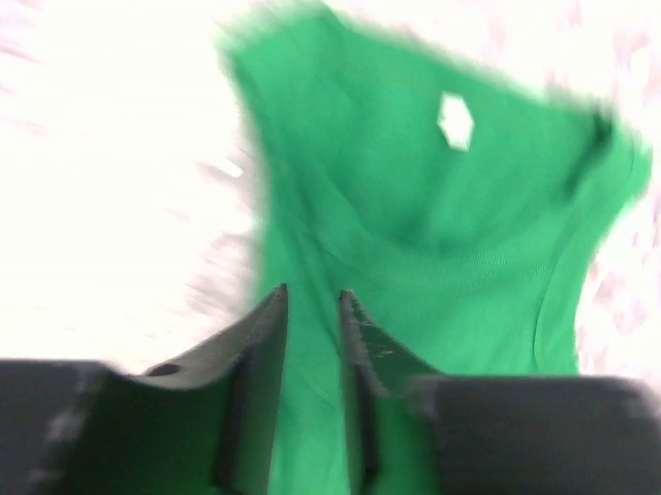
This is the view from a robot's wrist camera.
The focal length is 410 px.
- pixel (x=215, y=94) depth from viewpoint (centimeters): 20
- viewer distance to pixel (x=264, y=256) (centimeters): 22
- measured depth of pixel (x=260, y=336) (centimeters): 10
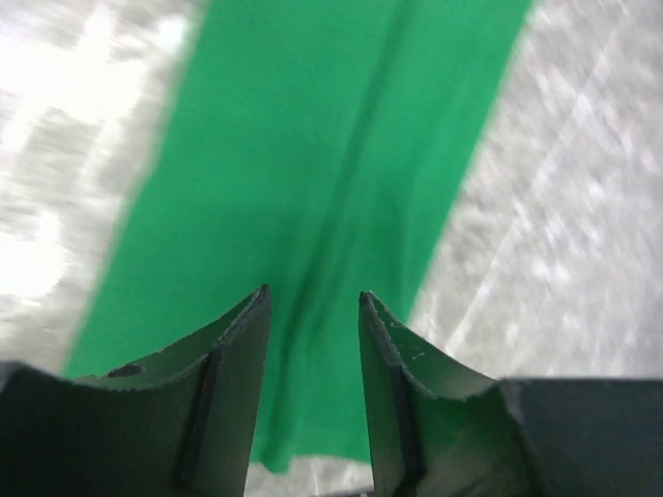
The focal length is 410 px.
- pixel (x=604, y=290) depth from viewpoint (centimeters): 37
- viewer distance to pixel (x=126, y=261) (centimeters): 19
- measured depth of pixel (x=328, y=282) (centimeters): 23
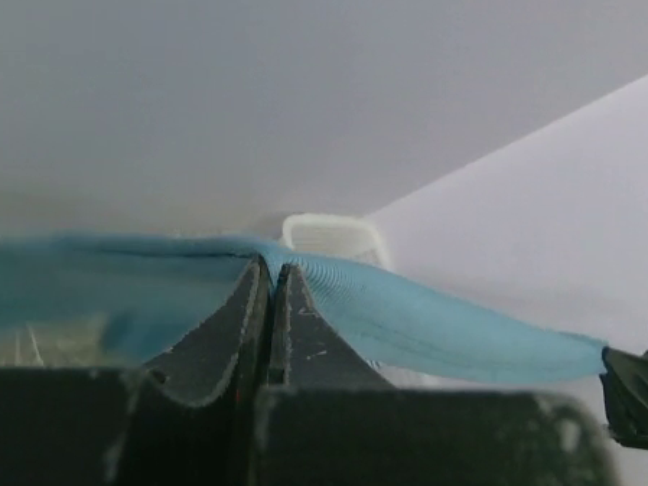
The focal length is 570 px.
- pixel (x=627, y=198) depth from viewpoint (centimeters): 78
- viewer distance to pixel (x=208, y=49) (centimeters): 39
- measured depth of pixel (x=77, y=215) (centimeters): 60
